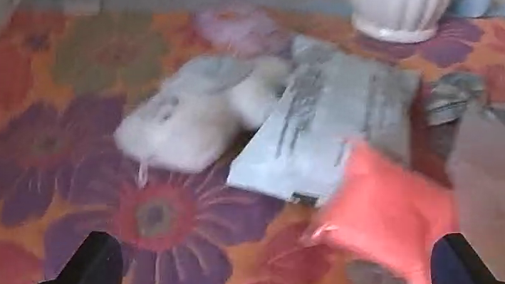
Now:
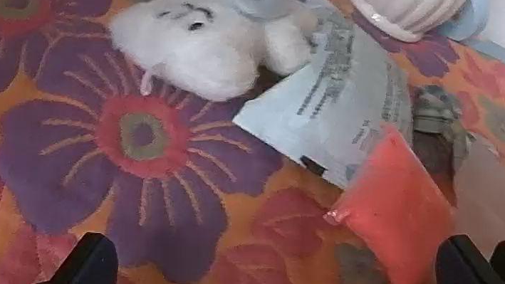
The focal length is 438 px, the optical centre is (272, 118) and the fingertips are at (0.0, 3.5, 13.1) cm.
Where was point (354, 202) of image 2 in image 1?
[325, 222]
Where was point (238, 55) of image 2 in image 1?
[198, 128]
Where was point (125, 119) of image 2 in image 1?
[139, 208]
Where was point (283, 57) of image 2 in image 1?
[251, 112]
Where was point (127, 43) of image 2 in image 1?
[127, 147]
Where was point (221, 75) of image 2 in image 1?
[188, 150]
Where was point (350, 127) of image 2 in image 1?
[328, 151]
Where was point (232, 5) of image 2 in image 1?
[196, 86]
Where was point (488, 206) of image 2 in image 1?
[499, 182]
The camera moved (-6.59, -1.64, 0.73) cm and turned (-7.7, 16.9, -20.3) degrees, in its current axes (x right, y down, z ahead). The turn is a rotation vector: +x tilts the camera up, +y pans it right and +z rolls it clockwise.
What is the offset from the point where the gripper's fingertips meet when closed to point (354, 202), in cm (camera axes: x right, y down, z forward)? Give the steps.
Same point in image 1: (325, 222)
Lens distortion: small
Without the rotation = (325, 222) rotated by (7.7, -16.9, 20.3) degrees = (168, 152)
Shift in x = 168 - 354 = -186 px
Pixels from centre = 168 - 272 = -104 px
Depth = (focal length × move right - pixels from centre × move ahead) / shift = (438 × (-6.59) - (-104) × 0.73) / (-186) = (-2886.42 - (-75.92)) / (-186) = -2810.5 / (-186) = 15.1 cm
Right of the camera = (x - centre x) × depth / focal length = (354 - 272) × 15.1 / 438 = 2.8 cm
Down from the camera = (y - centre y) × depth / focal length = (202 - 118) × 15.1 / 438 = 2.9 cm
From the fingertips = (right, down, depth) - fingertips = (2.8, 2.9, 15.1) - (0.0, 3.5, 13.1) = (2.8, -0.6, 2.0) cm
Between the fingers? no
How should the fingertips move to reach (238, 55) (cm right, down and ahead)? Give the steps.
Same point in image 1: (198, 128)
Lens distortion: small
Without the rotation = (198, 128) rotated by (7.7, -16.9, 20.3) degrees = (67, 14)
Shift in x = 67 - 238 = -171 px
Pixels from centre = 67 - 272 = -205 px
Depth = (focal length × move right - pixels from centre × move ahead) / shift = (438 × (-6.59) - (-205) × 0.73) / (-171) = (-2886.42 - (-149.65)) / (-171) = -2736.77 / (-171) = 16.0 cm
Right of the camera = (x - centre x) × depth / focal length = (238 - 272) × 16.0 / 438 = -1.2 cm
Down from the camera = (y - centre y) × depth / focal length = (55 - 118) × 16.0 / 438 = -2.3 cm
From the fingertips = (right, down, depth) - fingertips = (-1.2, -2.3, 16.0) - (0.0, 3.5, 13.1) = (-1.2, -5.8, 2.9) cm
Between the fingers? no
